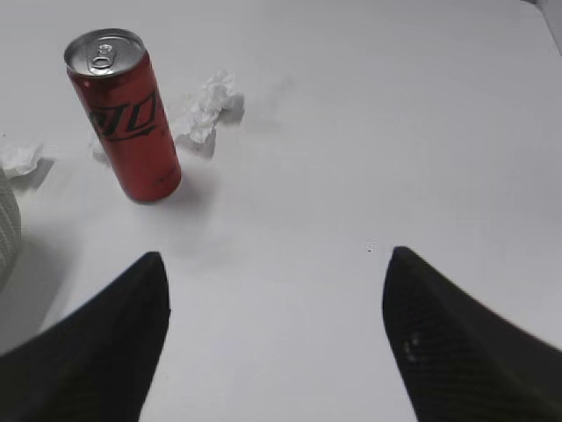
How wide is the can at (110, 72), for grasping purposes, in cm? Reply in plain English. The real-world width of the can at (110, 72) is close to 5 cm.
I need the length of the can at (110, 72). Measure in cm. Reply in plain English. The longest measurement of the can at (110, 72) is around 14 cm.
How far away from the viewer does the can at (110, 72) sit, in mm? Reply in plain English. The can at (110, 72) sits 280 mm from the camera.
